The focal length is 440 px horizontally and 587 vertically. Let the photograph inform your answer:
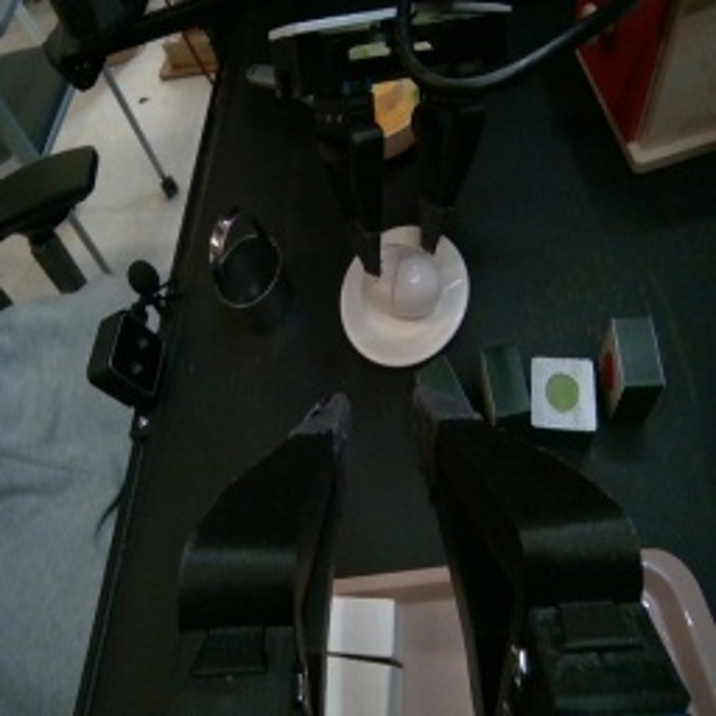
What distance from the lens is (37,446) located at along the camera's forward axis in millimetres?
535

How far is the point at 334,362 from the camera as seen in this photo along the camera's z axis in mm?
368

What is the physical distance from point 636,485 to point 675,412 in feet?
0.160

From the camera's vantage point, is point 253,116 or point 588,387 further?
point 253,116

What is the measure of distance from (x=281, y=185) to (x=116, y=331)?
19.9 cm

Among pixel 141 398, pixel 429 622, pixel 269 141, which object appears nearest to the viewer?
pixel 429 622

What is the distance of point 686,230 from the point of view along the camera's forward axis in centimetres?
34.1

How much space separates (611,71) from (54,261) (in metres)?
0.819

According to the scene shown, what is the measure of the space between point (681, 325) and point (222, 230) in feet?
1.164

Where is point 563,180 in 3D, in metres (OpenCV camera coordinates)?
(0.183, -0.119, 0.388)

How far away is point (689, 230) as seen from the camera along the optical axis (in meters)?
0.341

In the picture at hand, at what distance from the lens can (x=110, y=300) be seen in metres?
0.626

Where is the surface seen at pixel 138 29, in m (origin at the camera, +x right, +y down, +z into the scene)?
(-0.331, -0.374, 0.657)

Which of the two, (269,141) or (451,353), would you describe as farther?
(269,141)

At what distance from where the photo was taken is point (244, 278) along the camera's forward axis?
1.281ft

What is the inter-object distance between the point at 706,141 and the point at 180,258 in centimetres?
49.0

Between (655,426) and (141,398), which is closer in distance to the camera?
(655,426)

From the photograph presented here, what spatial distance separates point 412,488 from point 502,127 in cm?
28.8

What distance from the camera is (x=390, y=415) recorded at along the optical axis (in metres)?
0.336

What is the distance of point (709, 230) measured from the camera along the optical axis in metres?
0.337

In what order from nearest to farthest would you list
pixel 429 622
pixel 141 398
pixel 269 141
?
pixel 429 622 → pixel 141 398 → pixel 269 141

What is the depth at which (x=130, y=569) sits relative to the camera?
1.107ft

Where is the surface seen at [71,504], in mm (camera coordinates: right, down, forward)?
(-336, 128, 510)
